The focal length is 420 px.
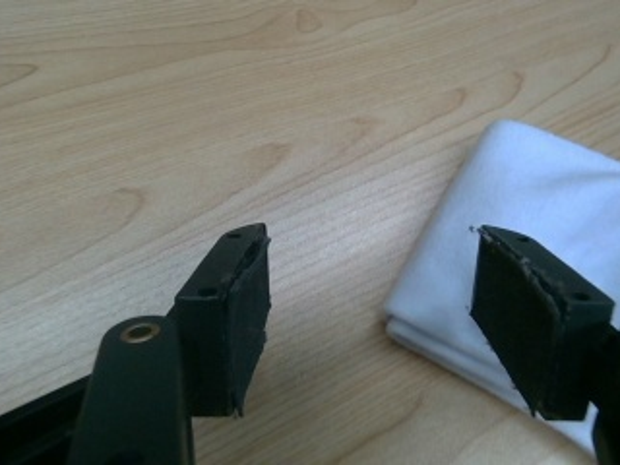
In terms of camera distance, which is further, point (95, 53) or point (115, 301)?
point (95, 53)

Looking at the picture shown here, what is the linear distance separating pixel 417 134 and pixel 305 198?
0.054 metres

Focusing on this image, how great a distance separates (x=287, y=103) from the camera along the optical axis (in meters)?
0.160

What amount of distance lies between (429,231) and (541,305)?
0.185 ft

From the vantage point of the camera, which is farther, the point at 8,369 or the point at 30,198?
the point at 30,198

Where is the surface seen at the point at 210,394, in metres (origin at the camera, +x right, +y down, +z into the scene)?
(-0.016, 0.026, 0.068)

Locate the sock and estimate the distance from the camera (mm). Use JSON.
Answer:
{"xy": [599, 223], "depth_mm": 115}

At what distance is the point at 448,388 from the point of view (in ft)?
0.395

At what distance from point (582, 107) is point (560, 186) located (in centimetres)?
8.9

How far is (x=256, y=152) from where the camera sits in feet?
0.488

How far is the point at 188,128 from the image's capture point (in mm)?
149

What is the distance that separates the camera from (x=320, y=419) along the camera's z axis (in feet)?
0.371

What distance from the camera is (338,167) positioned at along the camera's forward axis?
0.150 m

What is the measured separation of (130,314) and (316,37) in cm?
13.2

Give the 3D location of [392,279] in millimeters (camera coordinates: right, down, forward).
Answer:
(27, 15, 134)

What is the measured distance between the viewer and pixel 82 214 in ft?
0.428

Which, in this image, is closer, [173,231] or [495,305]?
[495,305]

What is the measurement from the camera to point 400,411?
4.57 inches
